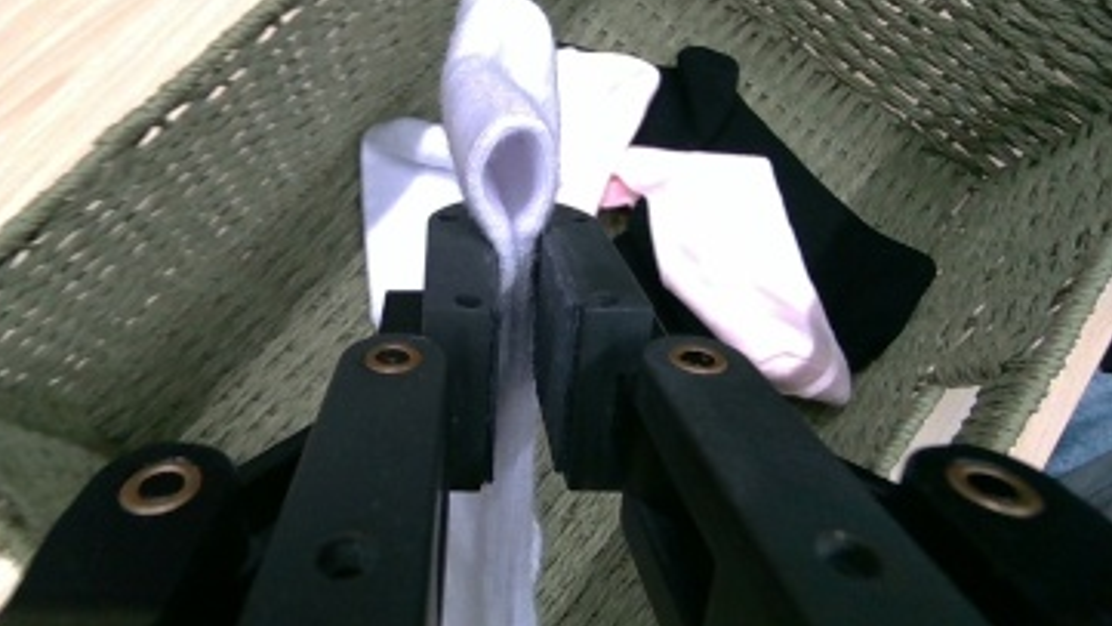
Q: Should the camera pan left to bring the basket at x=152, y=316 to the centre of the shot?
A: yes
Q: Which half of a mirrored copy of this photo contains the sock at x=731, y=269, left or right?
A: left
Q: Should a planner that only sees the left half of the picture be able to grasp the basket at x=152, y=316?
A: yes
